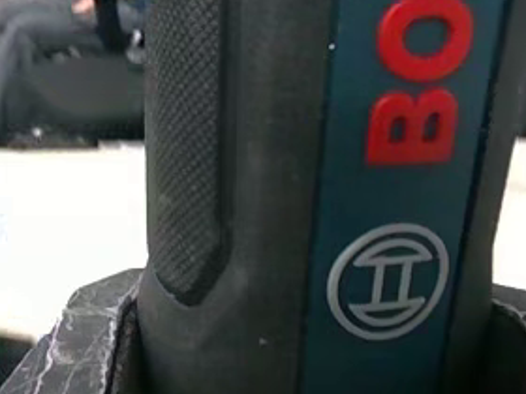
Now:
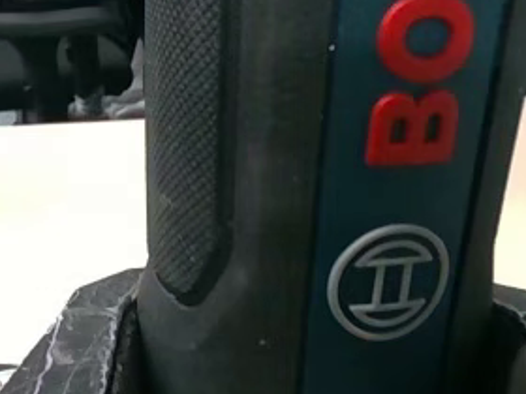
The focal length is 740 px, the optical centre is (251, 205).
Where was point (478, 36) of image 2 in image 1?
on the gripper
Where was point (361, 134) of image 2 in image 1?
on the gripper
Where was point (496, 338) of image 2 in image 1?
on the gripper
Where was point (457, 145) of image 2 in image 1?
on the gripper
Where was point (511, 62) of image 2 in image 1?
on the gripper
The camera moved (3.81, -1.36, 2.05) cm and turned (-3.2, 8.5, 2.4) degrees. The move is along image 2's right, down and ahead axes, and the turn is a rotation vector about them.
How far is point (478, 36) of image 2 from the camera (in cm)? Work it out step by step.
Match in image 1: it moves with the camera, so can't triangulate
Depth ≈ 6.1 cm
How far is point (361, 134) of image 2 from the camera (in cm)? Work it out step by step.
Match in image 1: it moves with the camera, so can't triangulate
Depth ≈ 6.1 cm
